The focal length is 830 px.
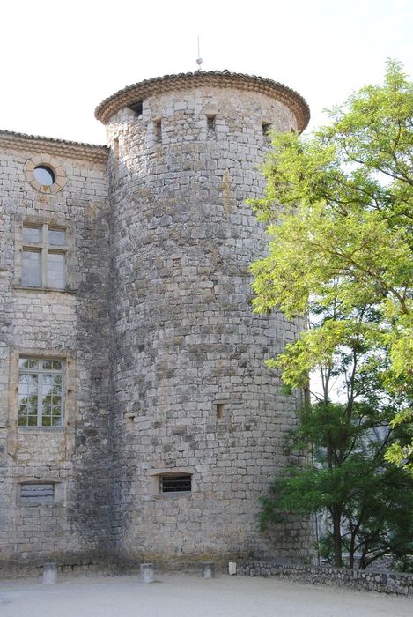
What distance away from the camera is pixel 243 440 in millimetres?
16625

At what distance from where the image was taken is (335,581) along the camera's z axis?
44.3 feet

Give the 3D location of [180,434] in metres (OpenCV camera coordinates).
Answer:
(-0.51, 2.52, 16.69)

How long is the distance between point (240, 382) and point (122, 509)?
3.60 metres

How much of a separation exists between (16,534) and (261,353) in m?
6.20

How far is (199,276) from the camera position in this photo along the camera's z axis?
17.4 m

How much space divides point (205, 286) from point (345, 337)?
16.1 feet

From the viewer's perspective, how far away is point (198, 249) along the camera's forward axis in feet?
57.6

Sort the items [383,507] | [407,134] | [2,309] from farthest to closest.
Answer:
1. [2,309]
2. [383,507]
3. [407,134]

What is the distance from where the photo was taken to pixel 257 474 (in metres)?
16.5

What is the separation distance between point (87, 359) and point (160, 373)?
84.3 inches

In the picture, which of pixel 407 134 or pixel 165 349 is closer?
pixel 407 134

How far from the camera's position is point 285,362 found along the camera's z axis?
46.2 ft

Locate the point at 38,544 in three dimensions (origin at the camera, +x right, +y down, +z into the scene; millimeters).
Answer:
(-3437, 4814, 17000)

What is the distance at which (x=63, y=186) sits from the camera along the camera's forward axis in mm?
19156

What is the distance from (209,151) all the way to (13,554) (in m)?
9.36

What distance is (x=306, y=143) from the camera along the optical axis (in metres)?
13.4

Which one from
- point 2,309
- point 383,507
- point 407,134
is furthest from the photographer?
point 2,309

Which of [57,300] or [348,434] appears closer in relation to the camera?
[348,434]

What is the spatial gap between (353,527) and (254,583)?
101 inches

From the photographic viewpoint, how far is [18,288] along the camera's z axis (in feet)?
59.4

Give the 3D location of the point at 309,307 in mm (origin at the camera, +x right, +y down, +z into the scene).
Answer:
(1832, -23, 14789)

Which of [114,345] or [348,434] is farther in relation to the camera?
[114,345]
